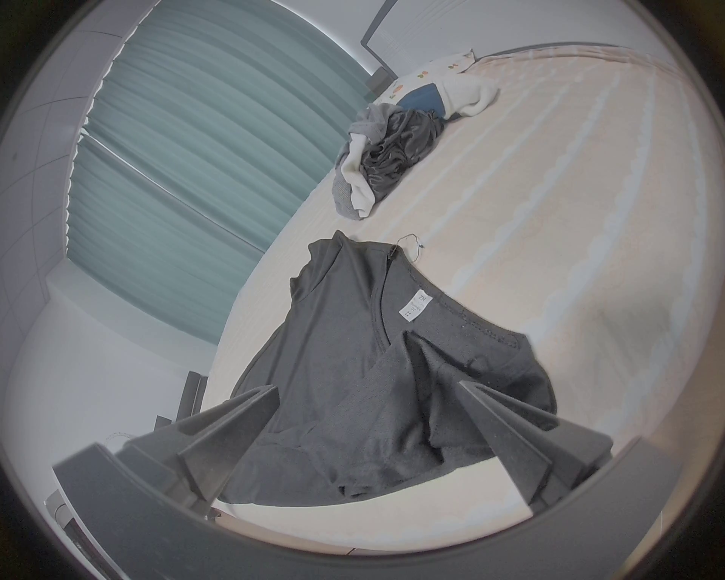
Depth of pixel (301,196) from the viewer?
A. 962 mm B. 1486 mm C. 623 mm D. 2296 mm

B. 1486 mm

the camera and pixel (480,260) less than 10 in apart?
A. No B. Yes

B. Yes

